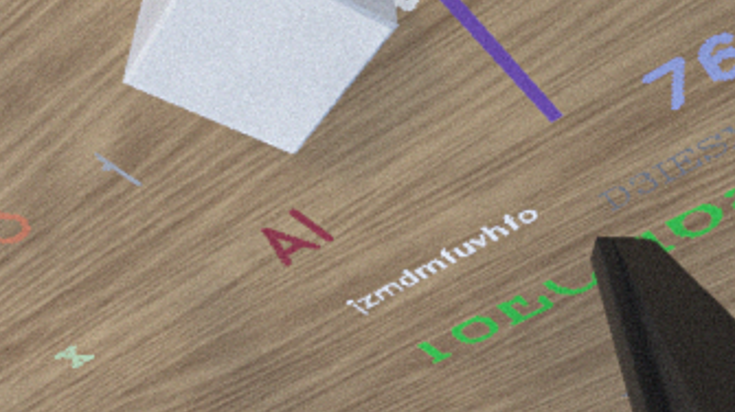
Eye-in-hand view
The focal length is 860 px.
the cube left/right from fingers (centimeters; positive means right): -0.3
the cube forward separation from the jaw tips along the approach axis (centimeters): 3.0
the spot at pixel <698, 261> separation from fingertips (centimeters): 14.8
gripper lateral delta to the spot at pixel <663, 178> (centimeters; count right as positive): +8.1
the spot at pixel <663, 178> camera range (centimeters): 19.9
